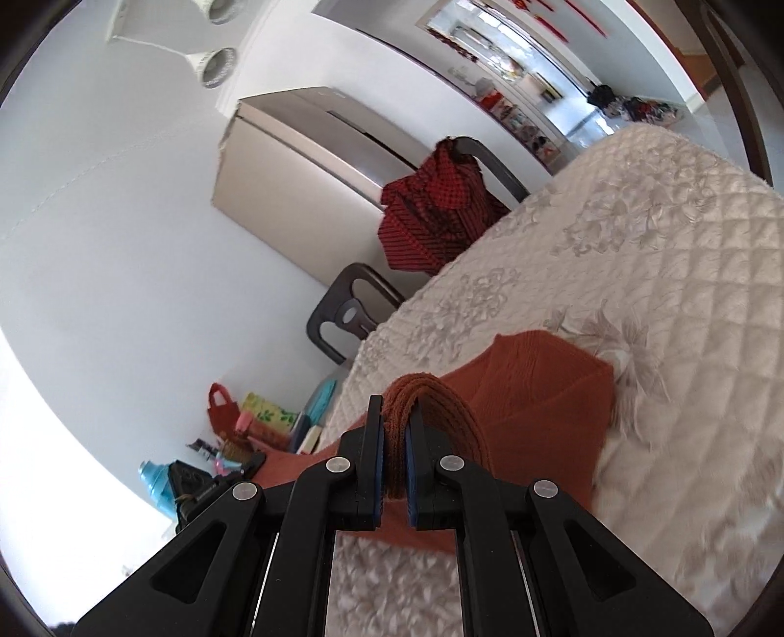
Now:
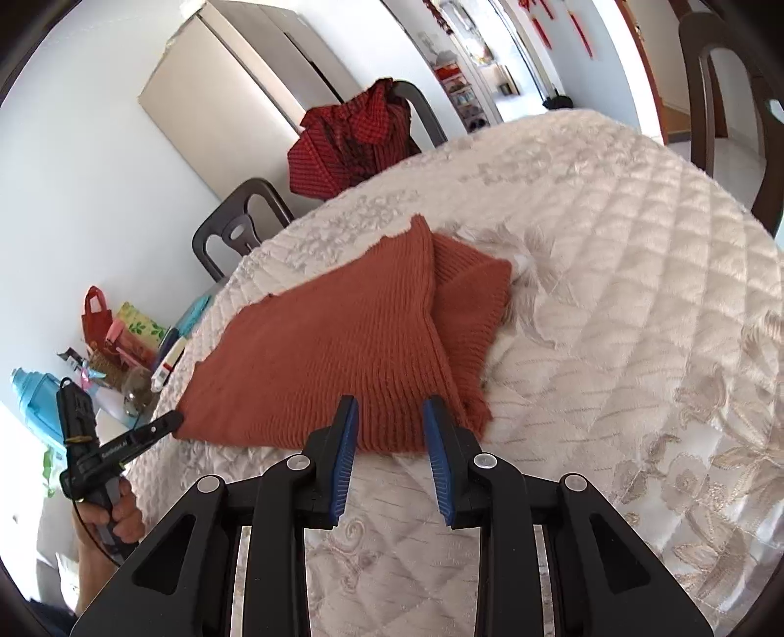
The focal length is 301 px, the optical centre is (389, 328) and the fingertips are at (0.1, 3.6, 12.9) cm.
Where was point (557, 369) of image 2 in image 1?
[650, 469]
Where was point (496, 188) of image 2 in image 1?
[588, 262]
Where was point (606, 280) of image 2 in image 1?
[694, 369]
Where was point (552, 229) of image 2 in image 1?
[645, 313]
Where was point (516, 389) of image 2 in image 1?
[619, 490]
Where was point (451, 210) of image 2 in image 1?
[552, 295]
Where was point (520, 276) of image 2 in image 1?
[622, 374]
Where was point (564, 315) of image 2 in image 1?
[658, 415]
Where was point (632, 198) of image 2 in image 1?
[710, 253]
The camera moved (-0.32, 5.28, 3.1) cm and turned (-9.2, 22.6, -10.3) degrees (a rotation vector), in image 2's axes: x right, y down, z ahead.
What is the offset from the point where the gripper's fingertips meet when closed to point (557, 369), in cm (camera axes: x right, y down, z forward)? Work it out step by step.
Same point in image 1: (650, 469)
Lens distortion: too large to triangulate
Estimated depth ≈ 11.8 cm
Right of the camera ≈ 7.4 cm
Down from the camera ≈ 1.8 cm
From the fingertips = (right, down, depth) − fingertips = (7.4, 1.8, 11.8) − (0.1, 3.6, 12.9) = (7.3, -1.8, -1.1) cm
Between the fingers? no
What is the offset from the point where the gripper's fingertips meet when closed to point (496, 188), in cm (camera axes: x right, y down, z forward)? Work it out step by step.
Same point in image 1: (588, 262)
Lens distortion: too large to triangulate
Estimated depth ≈ 24.7 cm
Right of the camera ≈ 10.0 cm
Down from the camera ≈ -13.0 cm
From the fingertips = (right, down, depth) − fingertips = (10.0, -13.0, 24.7) − (0.1, 3.6, 12.9) = (9.9, -16.6, 11.8) cm
Between the fingers? no
